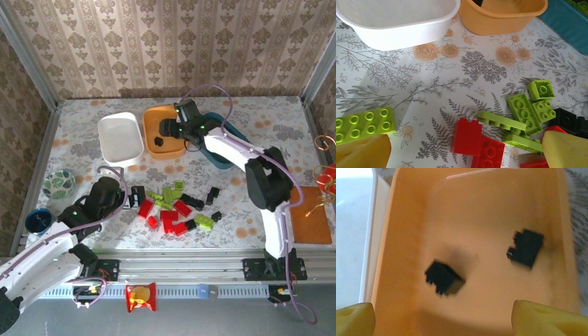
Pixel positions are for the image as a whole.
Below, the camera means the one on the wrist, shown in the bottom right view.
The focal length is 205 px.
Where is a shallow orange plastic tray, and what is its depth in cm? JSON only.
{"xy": [480, 213], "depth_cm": 23.7}
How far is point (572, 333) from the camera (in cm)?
7.2
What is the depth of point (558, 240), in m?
0.153
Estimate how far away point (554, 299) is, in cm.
17.4
